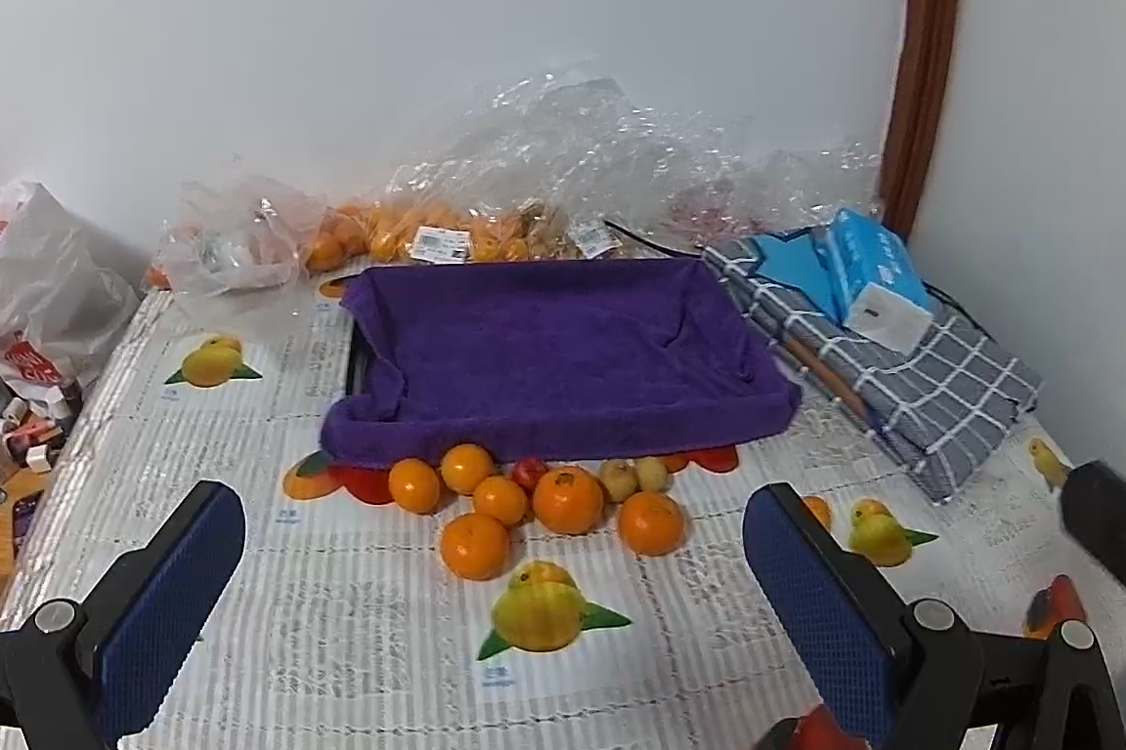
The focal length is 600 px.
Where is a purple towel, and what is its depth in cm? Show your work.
Pixel: (579, 358)
Edge pixels: (369, 367), (767, 352)
Apparent size = √((767 - 369)² + (367 - 352)²) = 398 px
Actual size ≈ 32.6 cm
Depth = focal length · actual size / apparent size = 600 · 32.6 / 398 = 49.1 cm
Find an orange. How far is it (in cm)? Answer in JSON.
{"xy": [475, 543], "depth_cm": 32.4}
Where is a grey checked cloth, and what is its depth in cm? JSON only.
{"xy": [942, 406], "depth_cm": 41.2}
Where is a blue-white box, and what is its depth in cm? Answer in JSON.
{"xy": [877, 287], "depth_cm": 46.3}
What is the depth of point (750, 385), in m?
0.461
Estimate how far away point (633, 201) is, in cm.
65.8
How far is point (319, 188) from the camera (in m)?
0.679
